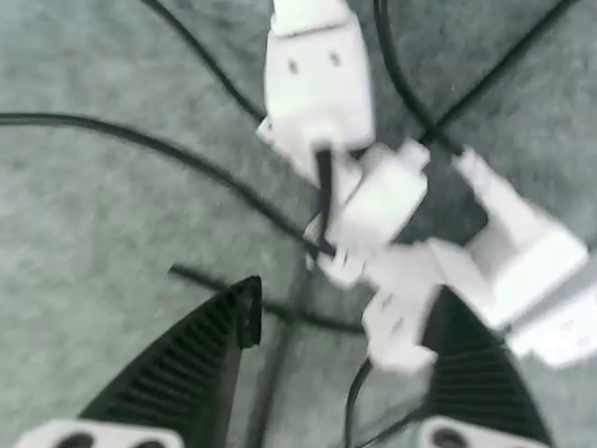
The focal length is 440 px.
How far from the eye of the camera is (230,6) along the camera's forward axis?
0.149 metres

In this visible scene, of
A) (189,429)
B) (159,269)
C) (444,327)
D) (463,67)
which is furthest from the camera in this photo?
(159,269)

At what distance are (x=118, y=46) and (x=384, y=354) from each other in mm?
151

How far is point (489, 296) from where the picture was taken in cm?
16.1

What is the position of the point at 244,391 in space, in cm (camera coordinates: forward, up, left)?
(22.2, -8.3, 2.7)

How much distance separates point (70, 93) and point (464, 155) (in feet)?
0.472

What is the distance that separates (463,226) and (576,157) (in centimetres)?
4.8

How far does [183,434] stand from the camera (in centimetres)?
7.8

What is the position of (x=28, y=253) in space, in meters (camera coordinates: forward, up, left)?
(0.190, -0.013, 0.117)

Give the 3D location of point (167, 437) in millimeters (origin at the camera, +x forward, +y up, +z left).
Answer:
(74, -36, 22)

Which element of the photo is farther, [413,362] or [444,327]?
[413,362]

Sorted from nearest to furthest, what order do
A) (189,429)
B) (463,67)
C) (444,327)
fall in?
1. (189,429)
2. (444,327)
3. (463,67)

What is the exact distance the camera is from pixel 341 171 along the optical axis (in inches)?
5.61

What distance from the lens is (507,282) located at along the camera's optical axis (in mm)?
158

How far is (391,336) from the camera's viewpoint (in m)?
0.174

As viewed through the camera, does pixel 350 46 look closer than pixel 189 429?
No

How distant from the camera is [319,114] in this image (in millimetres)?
131

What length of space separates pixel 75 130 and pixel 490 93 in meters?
0.155

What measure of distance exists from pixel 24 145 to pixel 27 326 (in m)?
0.089

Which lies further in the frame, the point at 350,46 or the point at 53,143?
the point at 53,143

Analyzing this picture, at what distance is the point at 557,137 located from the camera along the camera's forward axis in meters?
0.168

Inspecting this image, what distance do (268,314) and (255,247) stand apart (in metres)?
0.035

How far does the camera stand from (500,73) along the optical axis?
15.9cm
